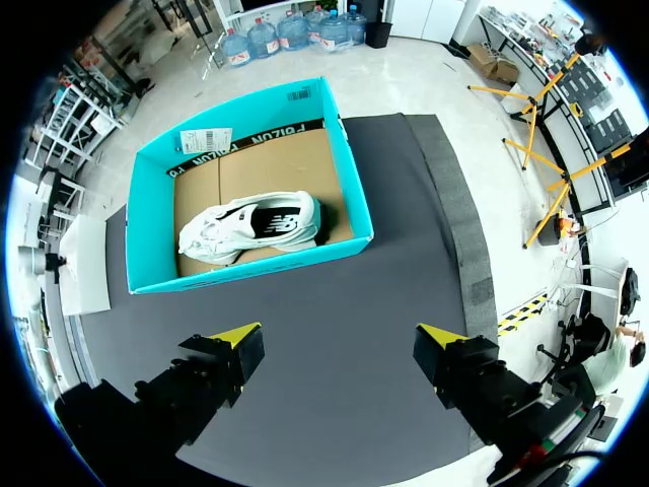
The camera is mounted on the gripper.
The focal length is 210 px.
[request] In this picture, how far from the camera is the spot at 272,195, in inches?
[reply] around 11.9 inches
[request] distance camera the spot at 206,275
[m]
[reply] around 0.226 meters
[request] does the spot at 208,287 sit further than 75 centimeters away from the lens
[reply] no
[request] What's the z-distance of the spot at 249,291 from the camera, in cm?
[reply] around 37.6 centimeters
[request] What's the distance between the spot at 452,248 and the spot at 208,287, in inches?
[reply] around 19.9 inches
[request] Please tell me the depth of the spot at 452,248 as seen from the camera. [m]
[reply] around 0.388 meters
